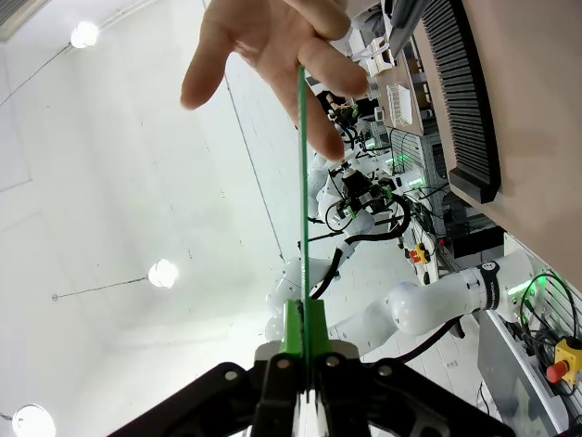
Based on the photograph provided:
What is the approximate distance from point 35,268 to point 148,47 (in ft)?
12.19

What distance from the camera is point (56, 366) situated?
350.4 centimetres

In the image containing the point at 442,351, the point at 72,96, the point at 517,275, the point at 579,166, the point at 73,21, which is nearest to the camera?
the point at 579,166

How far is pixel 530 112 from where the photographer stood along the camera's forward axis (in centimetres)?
37.4

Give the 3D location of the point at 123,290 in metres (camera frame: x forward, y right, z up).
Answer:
(5.269, -2.953, -1.259)

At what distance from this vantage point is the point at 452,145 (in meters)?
0.74

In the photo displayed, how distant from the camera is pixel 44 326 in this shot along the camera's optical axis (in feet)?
11.60

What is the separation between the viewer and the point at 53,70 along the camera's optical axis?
4.07m

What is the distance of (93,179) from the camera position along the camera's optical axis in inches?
196.00

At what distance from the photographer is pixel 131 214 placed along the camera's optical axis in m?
5.30

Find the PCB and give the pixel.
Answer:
(301, 164)

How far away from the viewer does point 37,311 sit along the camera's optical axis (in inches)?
138.14

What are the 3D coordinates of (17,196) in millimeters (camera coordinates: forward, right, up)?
(3551, -3861, 339)

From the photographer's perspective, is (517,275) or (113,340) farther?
(113,340)

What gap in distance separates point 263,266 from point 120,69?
13.715 ft

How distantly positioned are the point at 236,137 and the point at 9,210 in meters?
3.62

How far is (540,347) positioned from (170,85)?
5.35 metres

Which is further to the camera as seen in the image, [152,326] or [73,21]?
[152,326]
